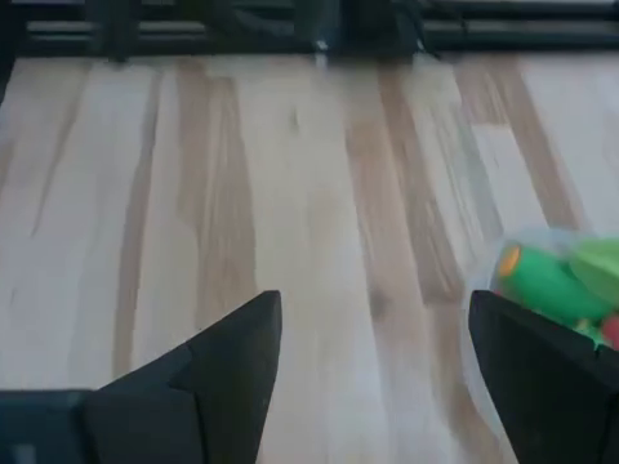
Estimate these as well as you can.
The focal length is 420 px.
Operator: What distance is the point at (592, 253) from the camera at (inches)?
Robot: 10.7in.
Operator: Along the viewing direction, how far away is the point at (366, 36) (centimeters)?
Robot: 43.7cm.
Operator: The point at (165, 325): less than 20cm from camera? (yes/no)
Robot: No.
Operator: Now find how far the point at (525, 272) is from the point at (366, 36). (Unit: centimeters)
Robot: 29.1cm.
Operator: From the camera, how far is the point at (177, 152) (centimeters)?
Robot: 39.4cm.
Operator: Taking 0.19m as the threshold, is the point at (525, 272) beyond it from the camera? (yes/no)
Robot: Yes.
